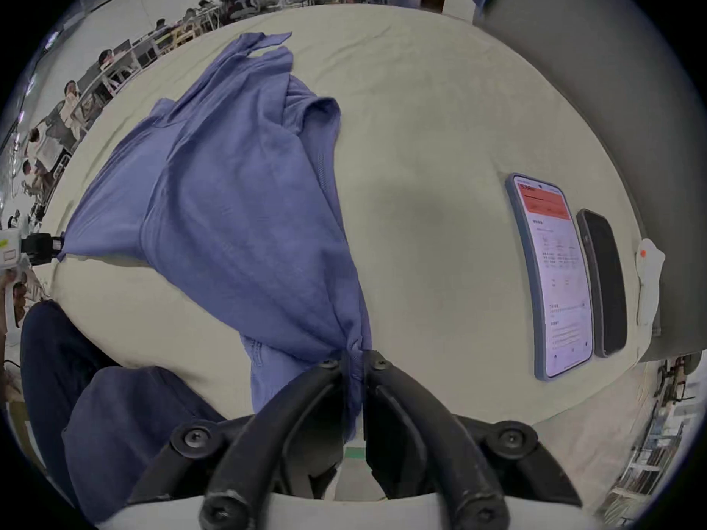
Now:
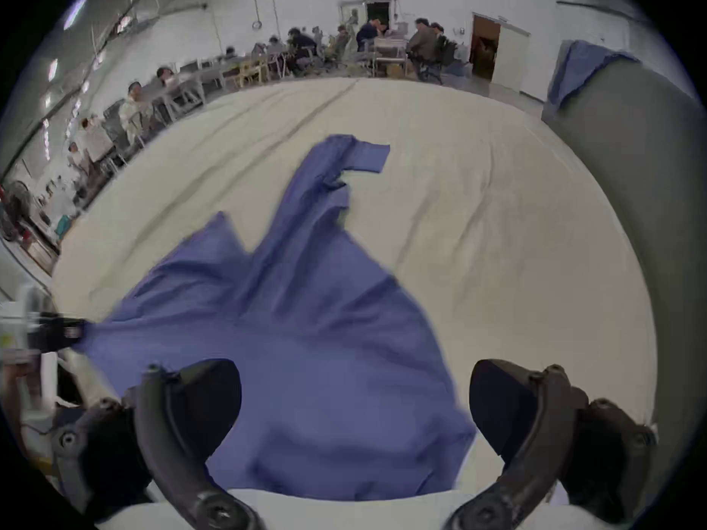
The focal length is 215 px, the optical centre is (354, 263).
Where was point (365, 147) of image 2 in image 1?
[271, 37]
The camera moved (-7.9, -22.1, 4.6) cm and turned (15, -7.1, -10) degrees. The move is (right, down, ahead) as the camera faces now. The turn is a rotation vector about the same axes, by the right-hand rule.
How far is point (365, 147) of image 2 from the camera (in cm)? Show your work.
Match in image 1: (271, 37)
Lens distortion: too large to triangulate
Estimated depth: about 37.1 cm
